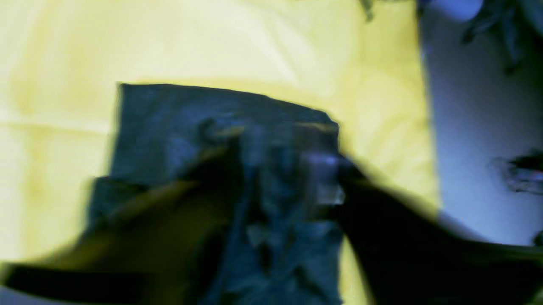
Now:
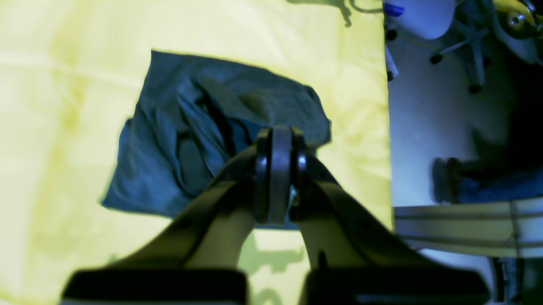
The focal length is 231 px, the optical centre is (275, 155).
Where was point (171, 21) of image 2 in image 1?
[147, 42]
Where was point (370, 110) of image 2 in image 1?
[404, 128]
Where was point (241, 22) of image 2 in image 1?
[234, 32]
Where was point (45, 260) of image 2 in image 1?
out of view
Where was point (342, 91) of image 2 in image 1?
[367, 107]
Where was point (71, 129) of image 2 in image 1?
[27, 197]
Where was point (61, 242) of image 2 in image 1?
out of view
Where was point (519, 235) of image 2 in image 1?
out of view
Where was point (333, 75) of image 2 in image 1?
[354, 87]
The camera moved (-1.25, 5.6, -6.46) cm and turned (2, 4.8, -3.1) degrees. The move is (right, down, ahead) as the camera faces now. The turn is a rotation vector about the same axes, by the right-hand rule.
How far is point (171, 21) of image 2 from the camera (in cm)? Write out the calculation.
Same point in image 1: (147, 42)
Lens distortion: small
Corrected for the turn = (147, 42) rotated by (-2, -4.8, 3.1) degrees = (129, 39)
Disparity in x = 129 - 171 = -42 px
Pixels from centre = 129 - 275 = -146 px
Depth = (focal length * move right - pixels from centre * move ahead) / disparity = (231 * (-1.25) - (-146) * (-6.46)) / (-42) = (-288.75 - 943.16) / (-42) = -1231.91 / (-42) = 29.3 cm
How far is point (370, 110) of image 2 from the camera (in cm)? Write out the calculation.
Same point in image 1: (404, 128)
Lens distortion: small
Corrected for the turn = (404, 128) rotated by (-2, -4.8, 3.1) degrees = (380, 143)
Disparity in y = 143 - 110 = 33 px
Pixels from centre = 143 - 155 = -12 px
Depth = (focal length * move down - pixels from centre * move ahead) / disparity = (231 * 5.6 - (-12) * (-6.46)) / 33 = (1293.6 - 77.52) / 33 = 1216.08 / 33 = 36.9 cm
